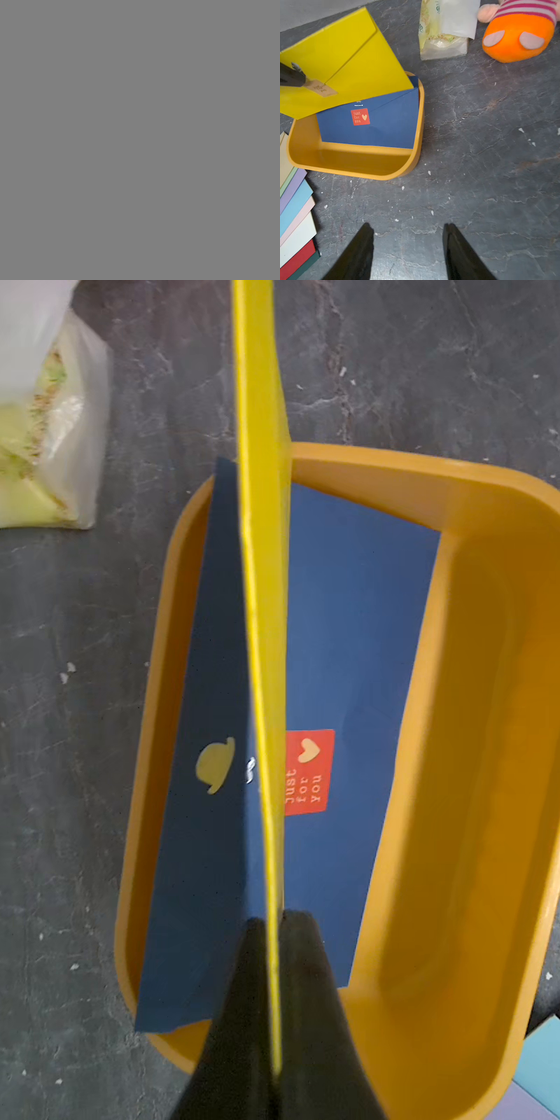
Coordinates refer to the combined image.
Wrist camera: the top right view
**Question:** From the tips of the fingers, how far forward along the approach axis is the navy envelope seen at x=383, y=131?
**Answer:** 17.4 cm forward.

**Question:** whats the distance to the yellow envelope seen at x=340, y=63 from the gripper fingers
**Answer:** Close to 15.4 cm.

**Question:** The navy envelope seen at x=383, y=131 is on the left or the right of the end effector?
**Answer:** Left!

